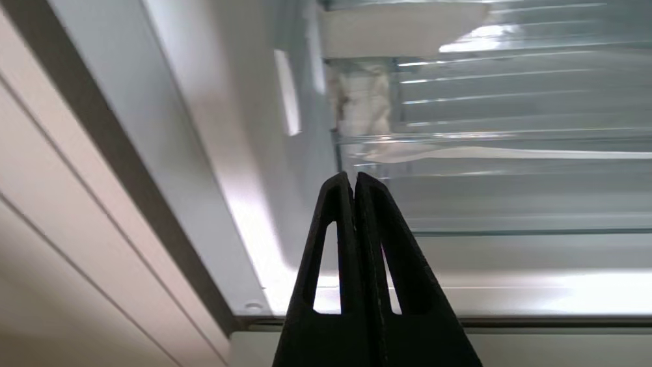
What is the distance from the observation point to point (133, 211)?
0.770 ft

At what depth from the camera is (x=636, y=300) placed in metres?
0.240

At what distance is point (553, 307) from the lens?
0.247m

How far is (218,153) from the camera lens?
0.585ft

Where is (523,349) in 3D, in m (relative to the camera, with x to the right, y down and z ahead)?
(0.118, 0.099, 0.248)

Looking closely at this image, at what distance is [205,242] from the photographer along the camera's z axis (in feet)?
0.715

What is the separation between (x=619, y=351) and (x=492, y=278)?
8.8 centimetres

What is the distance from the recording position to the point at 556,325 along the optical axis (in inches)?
10.05

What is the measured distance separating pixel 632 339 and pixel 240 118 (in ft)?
0.836

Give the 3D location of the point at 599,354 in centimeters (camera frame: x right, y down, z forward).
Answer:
(15.8, 9.9, 24.0)

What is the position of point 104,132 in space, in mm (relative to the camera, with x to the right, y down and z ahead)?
(-104, -24, 194)

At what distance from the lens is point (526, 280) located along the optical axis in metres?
0.233

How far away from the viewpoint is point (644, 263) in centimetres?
23.1

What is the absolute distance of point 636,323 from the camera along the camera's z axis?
24.8 cm
